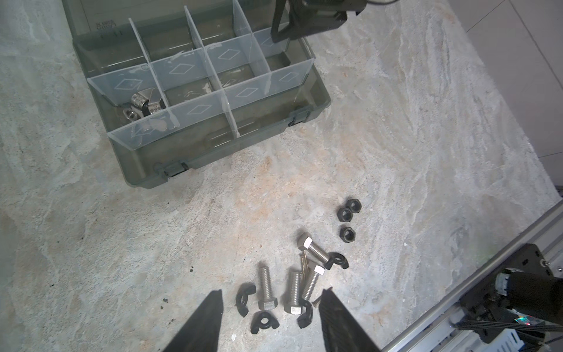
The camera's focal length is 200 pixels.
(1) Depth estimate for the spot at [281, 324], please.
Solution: Measured from the camera, the spot at [281, 324] is 28.3 cm away.
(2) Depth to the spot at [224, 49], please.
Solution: The spot at [224, 49] has a depth from the camera of 28.3 cm.
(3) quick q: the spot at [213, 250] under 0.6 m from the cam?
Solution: Yes.
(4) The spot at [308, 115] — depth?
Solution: The camera is separated from the spot at [308, 115] by 30.1 cm.
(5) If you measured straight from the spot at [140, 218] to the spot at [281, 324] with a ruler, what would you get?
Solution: The distance separating the spot at [140, 218] and the spot at [281, 324] is roughly 24.4 cm.
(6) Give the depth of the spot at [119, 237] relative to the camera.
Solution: The range from the camera to the spot at [119, 237] is 26.5 cm.
